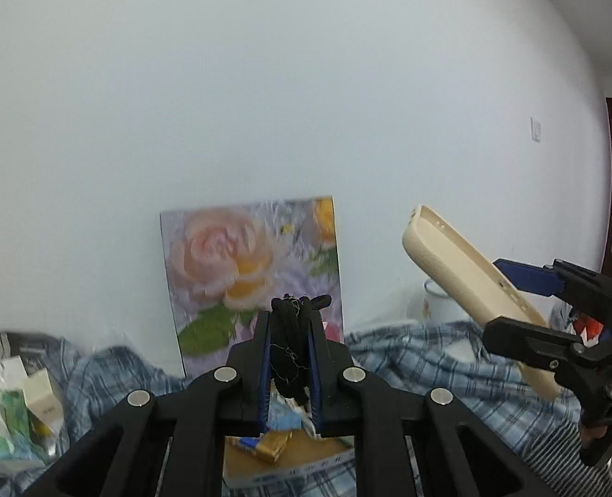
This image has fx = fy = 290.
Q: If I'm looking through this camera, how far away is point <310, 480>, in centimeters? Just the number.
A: 26.3
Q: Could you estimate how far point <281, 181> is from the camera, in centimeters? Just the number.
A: 48.3
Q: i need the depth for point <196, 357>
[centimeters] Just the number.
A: 43.4
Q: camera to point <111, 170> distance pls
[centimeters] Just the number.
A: 37.5
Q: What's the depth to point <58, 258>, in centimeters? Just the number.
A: 36.4
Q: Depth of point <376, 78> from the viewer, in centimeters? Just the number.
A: 50.1
